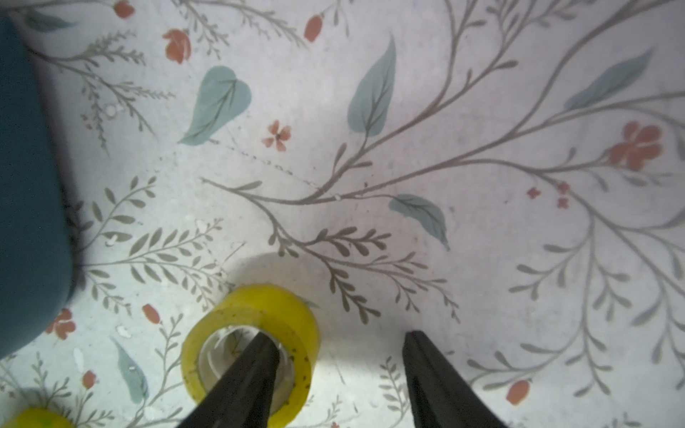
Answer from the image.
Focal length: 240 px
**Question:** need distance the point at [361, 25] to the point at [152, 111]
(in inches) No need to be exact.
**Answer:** ~3 in

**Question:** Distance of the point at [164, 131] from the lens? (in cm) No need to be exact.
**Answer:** ~10 cm

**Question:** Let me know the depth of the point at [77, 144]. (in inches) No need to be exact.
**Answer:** ~4 in

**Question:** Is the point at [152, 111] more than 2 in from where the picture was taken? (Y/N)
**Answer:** Y

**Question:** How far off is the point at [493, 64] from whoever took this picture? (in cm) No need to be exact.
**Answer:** ~8 cm

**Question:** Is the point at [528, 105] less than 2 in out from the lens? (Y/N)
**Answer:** N

